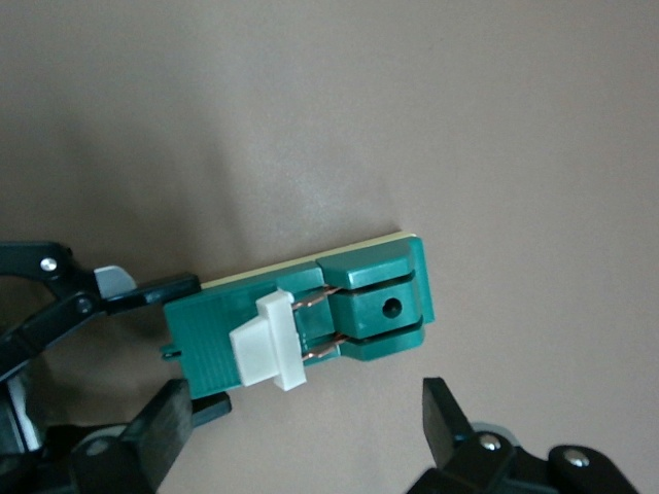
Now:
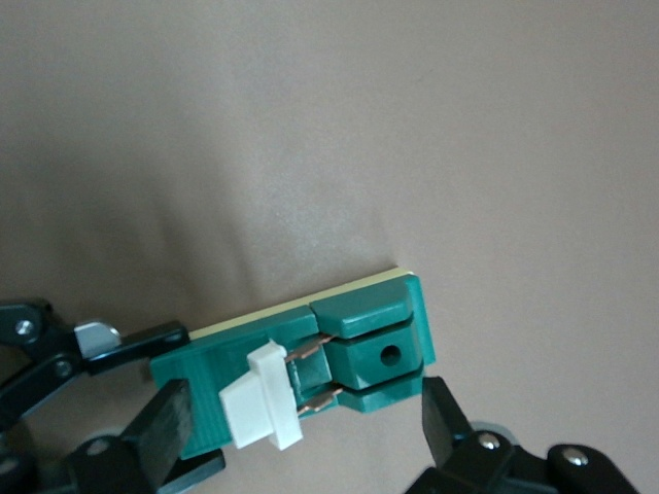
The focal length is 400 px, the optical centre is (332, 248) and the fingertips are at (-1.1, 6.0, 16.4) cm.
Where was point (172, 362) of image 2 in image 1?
[184, 307]
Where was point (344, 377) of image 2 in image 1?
[347, 327]
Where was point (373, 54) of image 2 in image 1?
[385, 20]
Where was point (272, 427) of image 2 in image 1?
[277, 369]
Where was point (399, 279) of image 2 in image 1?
[402, 240]
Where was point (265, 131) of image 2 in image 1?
[277, 92]
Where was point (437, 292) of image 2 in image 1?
[438, 257]
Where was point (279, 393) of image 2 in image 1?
[285, 337]
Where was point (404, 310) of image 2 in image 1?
[406, 265]
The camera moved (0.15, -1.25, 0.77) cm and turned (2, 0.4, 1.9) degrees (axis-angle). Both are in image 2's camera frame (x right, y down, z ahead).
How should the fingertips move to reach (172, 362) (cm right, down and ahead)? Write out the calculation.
Same point in image 1: (184, 307)
Lens distortion: small
Without the rotation = (184, 307) rotated by (-2, -0.4, -1.9) degrees = (182, 326)
Disparity in y = 326 - 362 = -36 px
Pixels from centre = 326 - 248 = 78 px
Depth = (focal length × move down - pixels from centre × move ahead) / disparity = (400 × (-1.25) - 78 × 0.77) / (-36) = (-500 - 60.06) / (-36) = -560.06 / (-36) = 15.6 cm
Right of the camera = (x - centre x) × depth / focal length = (172 - 332) × 15.6 / 400 = -6.2 cm
Down from the camera = (y - centre y) × depth / focal length = (362 - 248) × 15.6 / 400 = 4.4 cm
From the fingertips = (right, down, depth) - fingertips = (-6.2, 4.4, 15.6) - (-1.1, 6.0, 16.4) = (-5.1, -1.6, -0.8) cm
Between the fingers? no
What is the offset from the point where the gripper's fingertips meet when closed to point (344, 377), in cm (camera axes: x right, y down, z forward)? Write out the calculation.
Same point in image 1: (347, 327)
Lens distortion: small
Without the rotation = (347, 327) rotated by (-2, -0.4, -1.9) degrees = (347, 341)
Disparity in y = 341 - 377 = -36 px
Pixels from centre = 341 - 248 = 93 px
Depth = (focal length × move down - pixels from centre × move ahead) / disparity = (400 × (-1.25) - 93 × 0.77) / (-36) = (-500 - 71.61) / (-36) = -571.61 / (-36) = 15.9 cm
Right of the camera = (x - centre x) × depth / focal length = (344 - 332) × 15.9 / 400 = 0.5 cm
Down from the camera = (y - centre y) × depth / focal length = (377 - 248) × 15.9 / 400 = 5.1 cm
From the fingertips = (right, down, depth) - fingertips = (0.5, 5.1, 15.9) - (-1.1, 6.0, 16.4) = (1.6, -0.9, -0.5) cm
Between the fingers? yes
